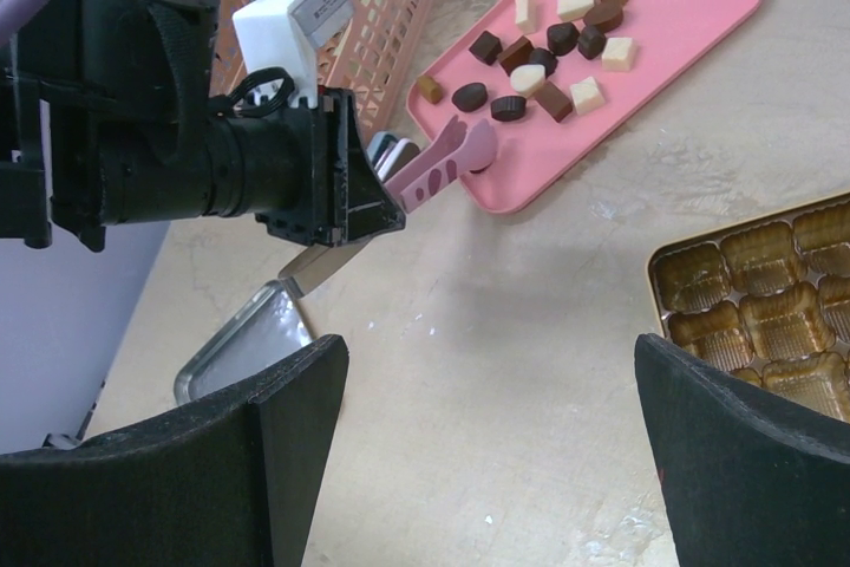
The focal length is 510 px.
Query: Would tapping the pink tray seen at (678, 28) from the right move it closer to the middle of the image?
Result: Yes.
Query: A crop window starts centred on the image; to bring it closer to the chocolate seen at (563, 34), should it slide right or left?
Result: Right.
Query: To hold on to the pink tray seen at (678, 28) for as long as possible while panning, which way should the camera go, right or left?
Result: Right.
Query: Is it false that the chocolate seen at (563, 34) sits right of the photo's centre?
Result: No.
